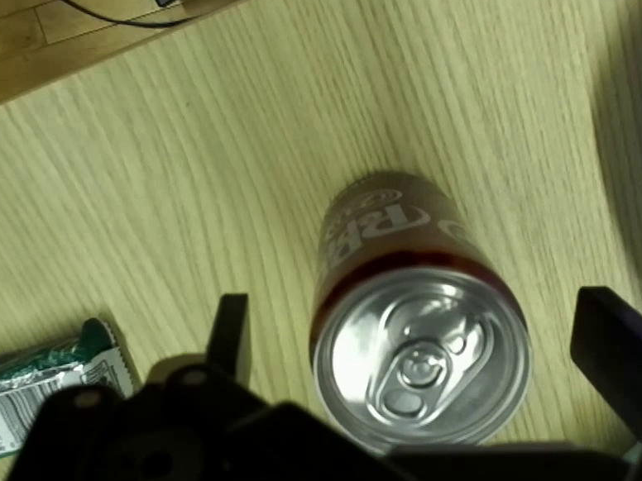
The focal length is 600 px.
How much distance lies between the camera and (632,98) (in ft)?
0.76

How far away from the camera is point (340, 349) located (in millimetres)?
153

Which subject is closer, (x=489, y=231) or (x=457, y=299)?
(x=457, y=299)

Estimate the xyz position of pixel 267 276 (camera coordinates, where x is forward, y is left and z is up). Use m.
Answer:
(0.256, 0.023, -0.015)

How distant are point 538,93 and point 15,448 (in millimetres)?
263

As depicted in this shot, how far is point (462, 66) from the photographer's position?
0.23 meters

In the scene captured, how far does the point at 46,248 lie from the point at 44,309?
2.9cm

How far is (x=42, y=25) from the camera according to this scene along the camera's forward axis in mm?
916

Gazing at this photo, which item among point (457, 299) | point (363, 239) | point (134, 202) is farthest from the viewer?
point (134, 202)

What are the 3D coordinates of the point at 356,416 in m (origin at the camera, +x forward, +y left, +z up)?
(0.158, -0.009, -0.046)

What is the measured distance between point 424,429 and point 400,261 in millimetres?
46

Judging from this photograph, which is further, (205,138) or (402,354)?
(205,138)

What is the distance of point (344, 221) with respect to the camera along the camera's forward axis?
199mm

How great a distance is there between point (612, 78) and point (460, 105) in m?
0.06

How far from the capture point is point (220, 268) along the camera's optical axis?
256mm

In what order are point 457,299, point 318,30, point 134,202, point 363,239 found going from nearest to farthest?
point 457,299, point 363,239, point 318,30, point 134,202

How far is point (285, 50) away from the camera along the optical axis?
0.23 m

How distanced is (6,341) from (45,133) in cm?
10.0

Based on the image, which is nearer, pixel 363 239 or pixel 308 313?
pixel 363 239

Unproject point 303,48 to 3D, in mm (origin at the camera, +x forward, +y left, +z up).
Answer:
(227, 7, 72)

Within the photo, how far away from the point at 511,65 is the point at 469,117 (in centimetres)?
2.4

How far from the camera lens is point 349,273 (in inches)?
6.08

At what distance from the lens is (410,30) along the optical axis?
224mm
